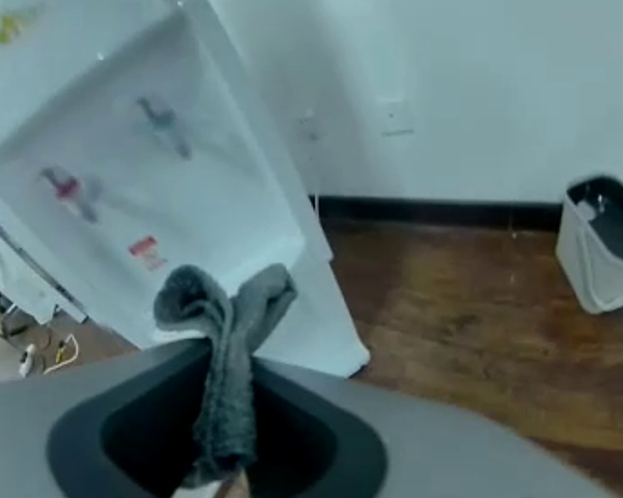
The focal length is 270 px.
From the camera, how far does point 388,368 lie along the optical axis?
67.0 cm

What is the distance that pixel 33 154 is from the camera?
143 millimetres

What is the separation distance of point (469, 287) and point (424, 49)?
0.566 m

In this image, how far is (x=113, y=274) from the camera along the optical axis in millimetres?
260

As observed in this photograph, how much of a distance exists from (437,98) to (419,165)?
19.5 centimetres

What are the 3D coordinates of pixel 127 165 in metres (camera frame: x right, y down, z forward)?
(-0.165, -0.074, 0.202)

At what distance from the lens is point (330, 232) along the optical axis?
38.19 inches

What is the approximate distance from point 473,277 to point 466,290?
4.1 centimetres

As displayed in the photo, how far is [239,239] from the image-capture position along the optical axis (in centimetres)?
32.1

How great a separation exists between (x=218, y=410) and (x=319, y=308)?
1.422 ft

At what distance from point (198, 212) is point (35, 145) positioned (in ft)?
0.578

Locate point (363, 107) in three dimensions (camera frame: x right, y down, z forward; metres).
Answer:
(0.147, -0.353, 0.662)

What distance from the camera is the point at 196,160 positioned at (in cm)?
23.8

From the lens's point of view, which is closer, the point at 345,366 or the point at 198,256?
the point at 198,256

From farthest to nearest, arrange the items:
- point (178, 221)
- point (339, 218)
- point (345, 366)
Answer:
point (339, 218) → point (345, 366) → point (178, 221)

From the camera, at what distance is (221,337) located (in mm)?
97

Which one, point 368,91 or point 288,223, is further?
point 368,91

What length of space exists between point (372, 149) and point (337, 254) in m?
0.341

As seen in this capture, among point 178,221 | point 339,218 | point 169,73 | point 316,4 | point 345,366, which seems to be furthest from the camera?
point 339,218

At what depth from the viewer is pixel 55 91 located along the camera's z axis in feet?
0.416

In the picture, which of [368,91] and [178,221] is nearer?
[178,221]

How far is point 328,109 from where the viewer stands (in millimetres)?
702

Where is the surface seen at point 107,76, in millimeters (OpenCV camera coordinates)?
(-153, -135, 147)
